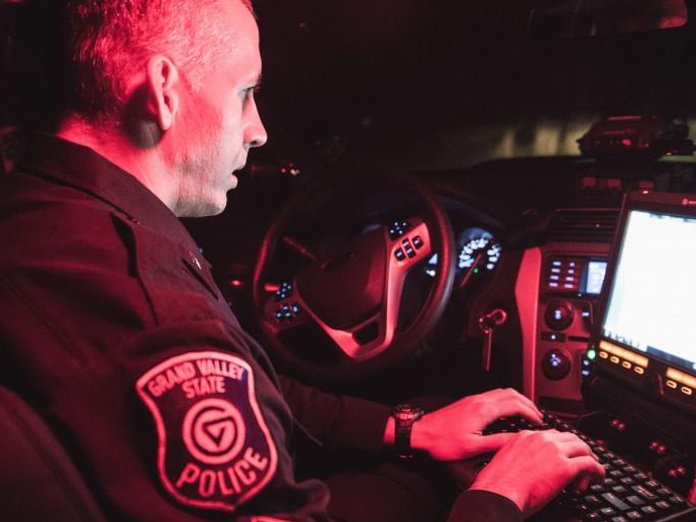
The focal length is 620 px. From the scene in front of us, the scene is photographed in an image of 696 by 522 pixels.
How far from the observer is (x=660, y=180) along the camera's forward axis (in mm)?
1719

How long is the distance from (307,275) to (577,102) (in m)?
1.36

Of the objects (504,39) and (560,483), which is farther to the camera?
(504,39)

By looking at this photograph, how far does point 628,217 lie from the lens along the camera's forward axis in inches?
55.0

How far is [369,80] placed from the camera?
275cm

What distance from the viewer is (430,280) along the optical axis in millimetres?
1909

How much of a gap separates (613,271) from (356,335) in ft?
2.21

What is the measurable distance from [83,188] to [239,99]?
1.09ft

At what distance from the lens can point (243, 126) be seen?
1.13 m

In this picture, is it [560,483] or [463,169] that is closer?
[560,483]

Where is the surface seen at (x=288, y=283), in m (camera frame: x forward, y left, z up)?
(1.82, 0.18, -0.06)

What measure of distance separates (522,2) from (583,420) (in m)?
1.62

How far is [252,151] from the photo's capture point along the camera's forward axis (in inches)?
99.3

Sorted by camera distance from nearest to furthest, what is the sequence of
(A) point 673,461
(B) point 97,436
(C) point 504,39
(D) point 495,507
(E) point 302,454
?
(B) point 97,436 < (D) point 495,507 < (A) point 673,461 < (E) point 302,454 < (C) point 504,39

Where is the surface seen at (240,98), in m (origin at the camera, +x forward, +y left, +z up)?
(1.07, 0.19, 0.28)

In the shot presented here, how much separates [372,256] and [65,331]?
3.75ft

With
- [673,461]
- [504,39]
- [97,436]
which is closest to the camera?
[97,436]

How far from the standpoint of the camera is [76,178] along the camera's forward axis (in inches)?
33.5

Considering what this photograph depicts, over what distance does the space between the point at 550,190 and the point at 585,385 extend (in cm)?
102

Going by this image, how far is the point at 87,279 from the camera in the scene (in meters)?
0.69

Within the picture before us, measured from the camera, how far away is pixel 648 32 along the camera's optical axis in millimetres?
2186

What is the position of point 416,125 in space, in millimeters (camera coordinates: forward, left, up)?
(2762, -309, 610)

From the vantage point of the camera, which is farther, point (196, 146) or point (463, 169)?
point (463, 169)
